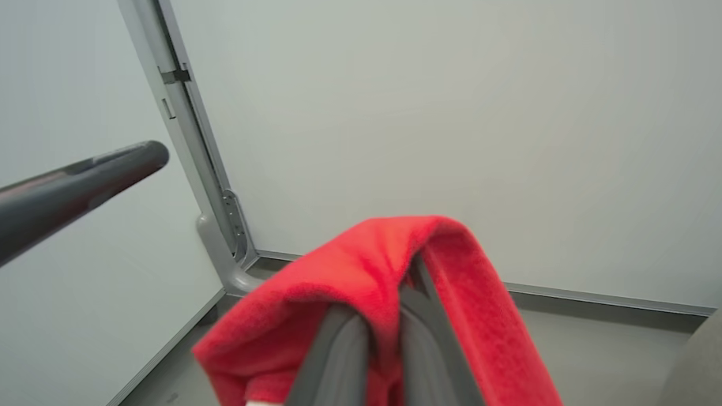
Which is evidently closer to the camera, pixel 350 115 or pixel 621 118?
pixel 621 118

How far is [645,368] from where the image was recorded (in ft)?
1.940

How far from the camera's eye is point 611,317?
2.259ft

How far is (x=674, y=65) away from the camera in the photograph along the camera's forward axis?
0.459 m

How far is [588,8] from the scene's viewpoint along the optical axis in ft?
1.523

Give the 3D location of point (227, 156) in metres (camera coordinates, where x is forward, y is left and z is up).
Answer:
(0.805, 0.276, 0.097)

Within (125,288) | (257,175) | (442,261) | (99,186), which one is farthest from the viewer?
(257,175)

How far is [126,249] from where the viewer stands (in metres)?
0.604

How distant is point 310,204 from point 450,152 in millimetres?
310

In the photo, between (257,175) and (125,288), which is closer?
(125,288)

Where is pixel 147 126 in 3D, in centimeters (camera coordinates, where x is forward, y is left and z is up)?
(62.1, 34.0, 12.2)

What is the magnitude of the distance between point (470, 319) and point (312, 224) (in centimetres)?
71.1

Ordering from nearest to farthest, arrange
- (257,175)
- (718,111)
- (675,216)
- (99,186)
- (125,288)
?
(99,186)
(718,111)
(675,216)
(125,288)
(257,175)

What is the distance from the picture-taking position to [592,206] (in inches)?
22.84

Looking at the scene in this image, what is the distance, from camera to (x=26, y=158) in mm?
474

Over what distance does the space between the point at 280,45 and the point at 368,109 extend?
0.588 ft

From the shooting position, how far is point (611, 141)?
0.527 meters

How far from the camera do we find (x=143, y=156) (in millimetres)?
180

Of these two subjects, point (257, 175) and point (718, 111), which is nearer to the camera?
point (718, 111)

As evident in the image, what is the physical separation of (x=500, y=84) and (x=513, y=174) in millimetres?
144

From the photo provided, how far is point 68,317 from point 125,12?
453 mm

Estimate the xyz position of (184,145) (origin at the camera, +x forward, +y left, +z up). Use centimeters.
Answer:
(68.7, 31.1, 10.1)

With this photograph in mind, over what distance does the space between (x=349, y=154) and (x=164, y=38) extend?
379 mm
